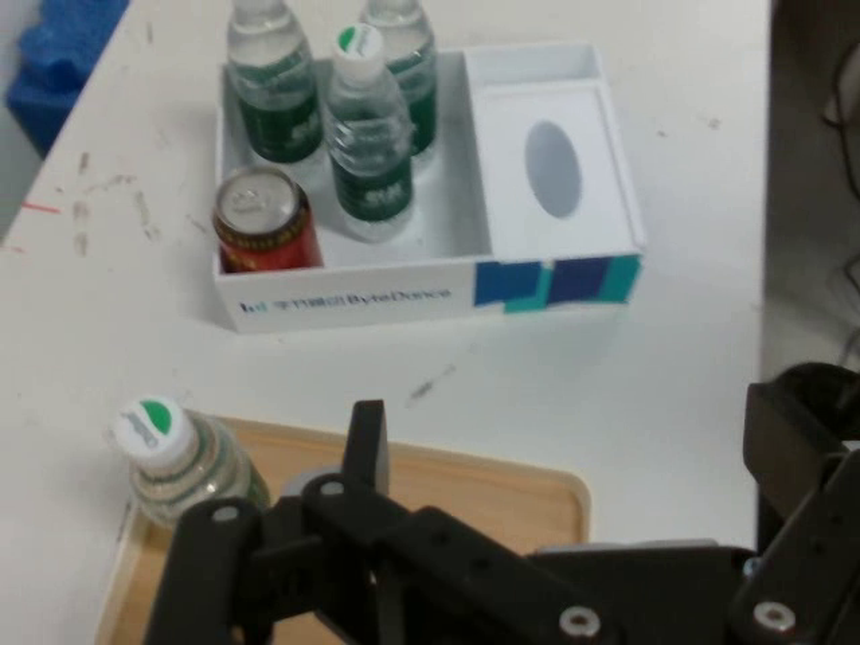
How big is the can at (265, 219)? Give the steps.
True size ≈ 6.9 cm
Edge pixels: (260, 167), (270, 270)
Apparent size = √((270 - 260)² + (270 - 167)²) = 103 px
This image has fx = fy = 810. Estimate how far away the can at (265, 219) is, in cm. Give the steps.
Depth = focal length · true size / apparent size = 810 · 6.9 / 103 = 54.3 cm
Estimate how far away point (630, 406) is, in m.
0.587
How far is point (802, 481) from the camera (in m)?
0.154
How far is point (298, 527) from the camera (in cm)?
13.5
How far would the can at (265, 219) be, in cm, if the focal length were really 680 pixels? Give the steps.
Depth = focal length · true size / apparent size = 680 · 6.9 / 103 = 45.6 cm
